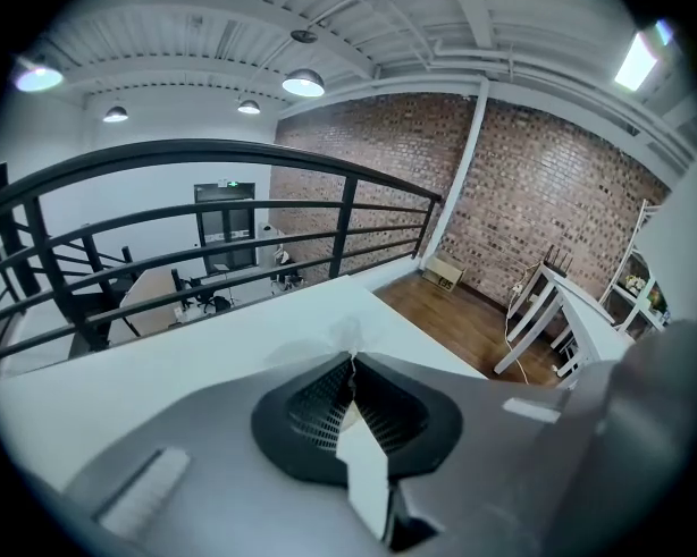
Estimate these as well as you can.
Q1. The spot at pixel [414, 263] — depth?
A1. About 2.15 metres from the camera.

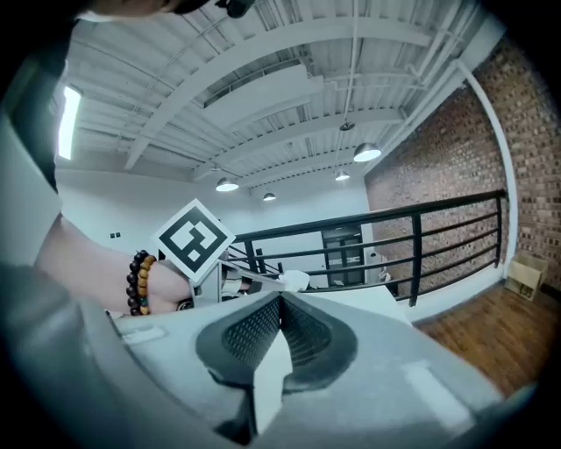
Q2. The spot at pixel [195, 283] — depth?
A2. About 0.12 metres from the camera.

